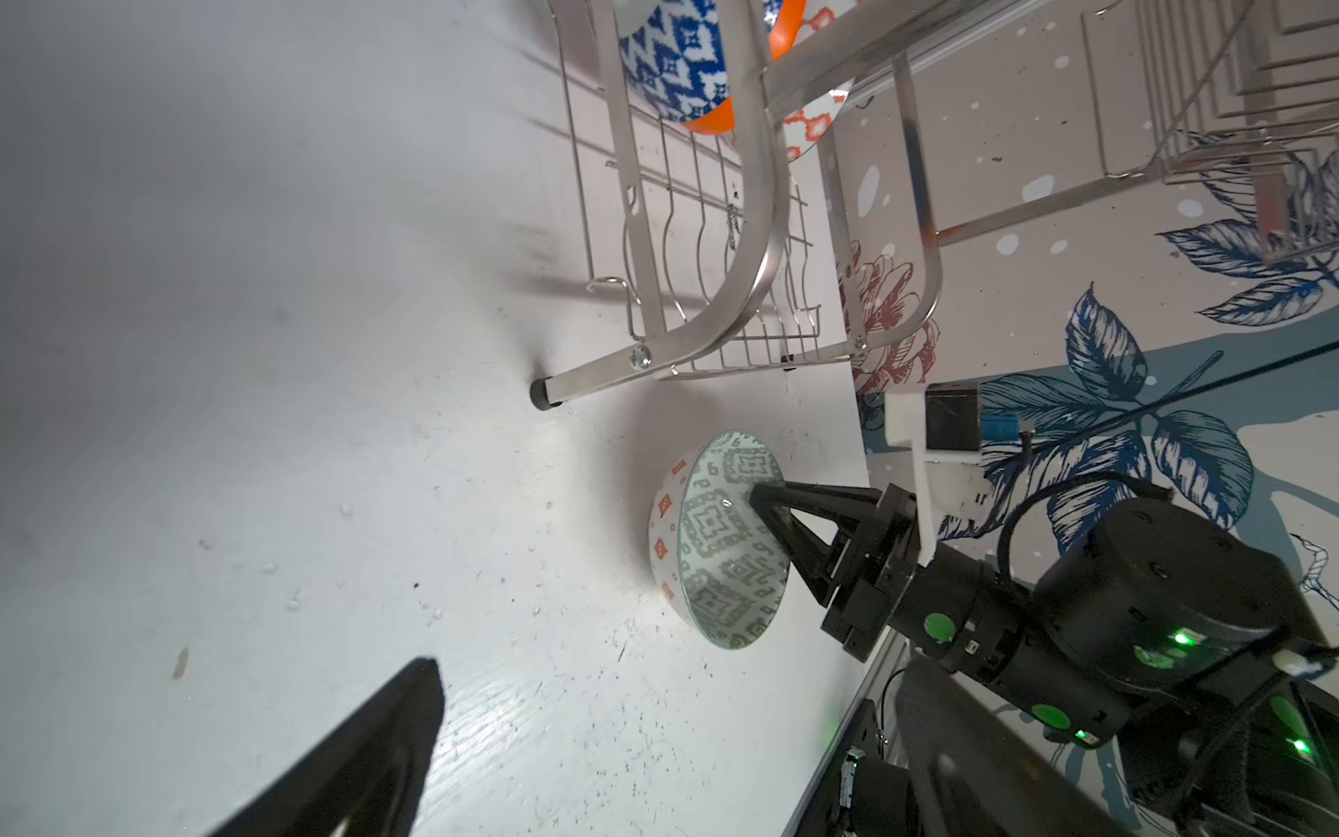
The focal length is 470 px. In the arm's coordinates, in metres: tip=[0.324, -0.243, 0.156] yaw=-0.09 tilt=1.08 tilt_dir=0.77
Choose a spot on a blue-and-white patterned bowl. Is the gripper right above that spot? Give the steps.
Blue-and-white patterned bowl: pixel (671, 50)
Going straight down, the gripper lands at: (375, 617)
Error right in the picture ≈ 0.051 m
Error up in the picture ≈ 0.225 m
Picture right, in the arm's axes = (cos(yaw), sin(yaw)) = (cos(-0.09), sin(-0.09)) = (0.996, -0.090)
Picture up, in the arm's axes = (-sin(yaw), cos(yaw)) = (0.090, 0.996)
Move = error right · picture right + error up · picture up = 0.051 · (0.996, -0.090) + 0.225 · (0.090, 0.996) = (0.071, 0.220) m
New position = tip + move = (0.324, -0.243) + (0.071, 0.220) = (0.395, -0.023) m
Length of the move = √(0.071² + 0.220²) = 0.231 m
Lined up (within 0.02 m)? 0.231 ≥ 0.02, so no
